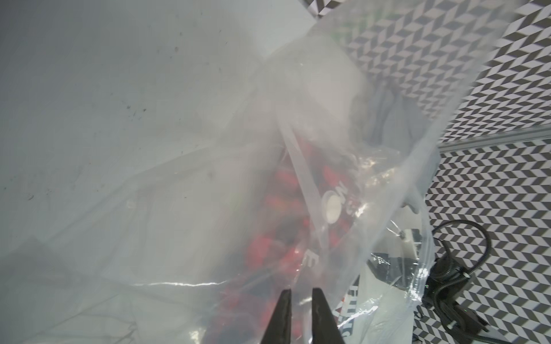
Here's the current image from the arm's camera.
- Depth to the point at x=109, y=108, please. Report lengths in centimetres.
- 20.2 centimetres from the camera.
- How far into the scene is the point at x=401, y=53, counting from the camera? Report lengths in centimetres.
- 45.2 centimetres.
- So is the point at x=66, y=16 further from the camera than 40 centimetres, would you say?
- No
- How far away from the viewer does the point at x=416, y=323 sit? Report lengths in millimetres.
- Estimated at 767 millimetres.
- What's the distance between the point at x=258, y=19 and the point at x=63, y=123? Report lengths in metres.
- ~0.292 metres
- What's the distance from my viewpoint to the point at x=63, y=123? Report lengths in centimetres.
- 18.2 centimetres or so.
